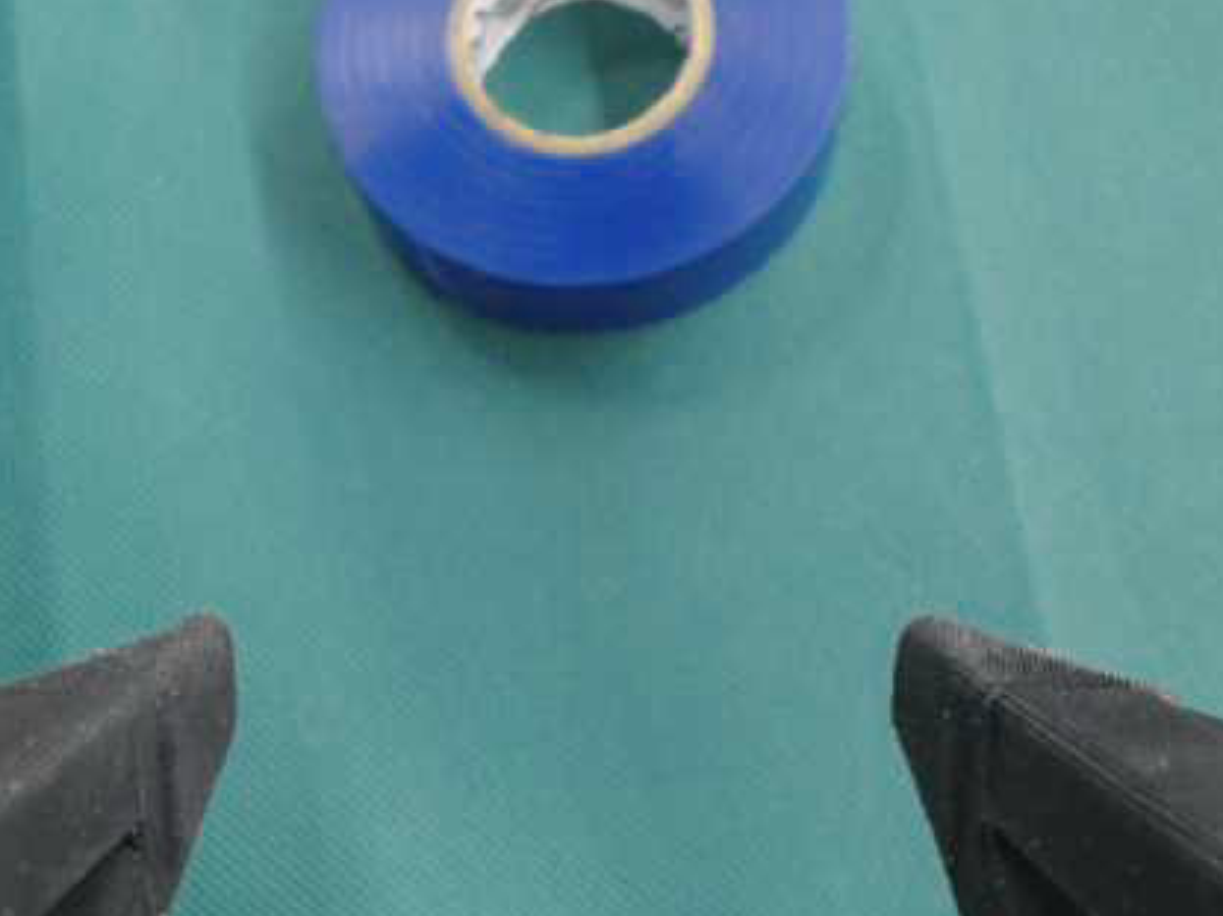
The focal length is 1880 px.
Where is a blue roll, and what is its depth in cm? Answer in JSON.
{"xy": [629, 225], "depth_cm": 24.8}
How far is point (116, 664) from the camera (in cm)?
14.8
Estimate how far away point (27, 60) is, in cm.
28.3
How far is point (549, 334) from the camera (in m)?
0.264
